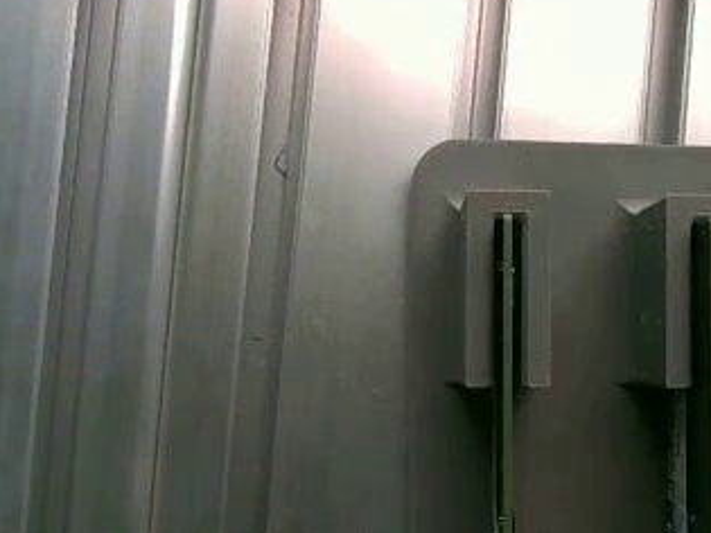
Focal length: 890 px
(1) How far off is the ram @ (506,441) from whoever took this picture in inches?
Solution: The ram @ (506,441) sits about 5.9 inches away.
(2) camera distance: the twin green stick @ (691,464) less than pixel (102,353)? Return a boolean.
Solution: True
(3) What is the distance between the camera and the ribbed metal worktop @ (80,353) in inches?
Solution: Around 7.4 inches.
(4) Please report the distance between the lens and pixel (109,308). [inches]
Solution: Maybe 7.4 inches.
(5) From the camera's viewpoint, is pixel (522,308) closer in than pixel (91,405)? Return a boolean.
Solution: True
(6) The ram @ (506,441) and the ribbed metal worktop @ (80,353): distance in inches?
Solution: I get 3.6 inches.
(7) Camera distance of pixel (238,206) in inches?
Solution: Its depth is about 7.4 inches.
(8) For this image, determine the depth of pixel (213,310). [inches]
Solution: That's 7.4 inches.
